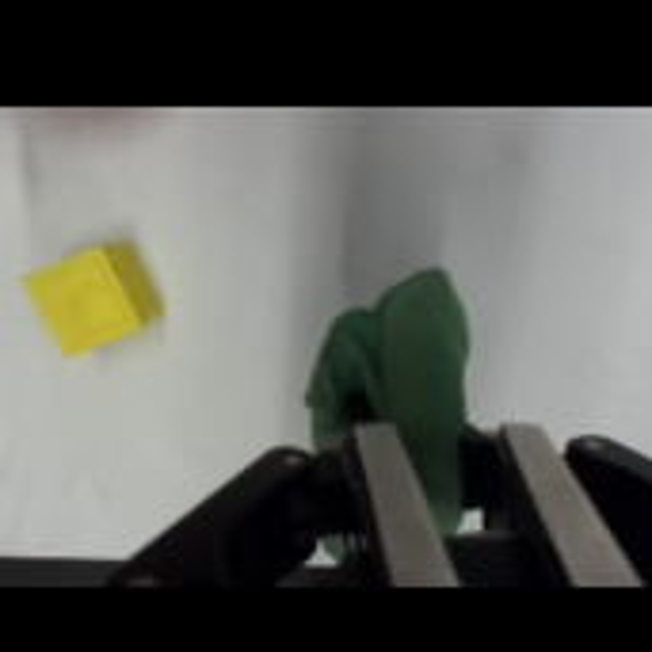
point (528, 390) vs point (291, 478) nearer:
Point (291, 478).
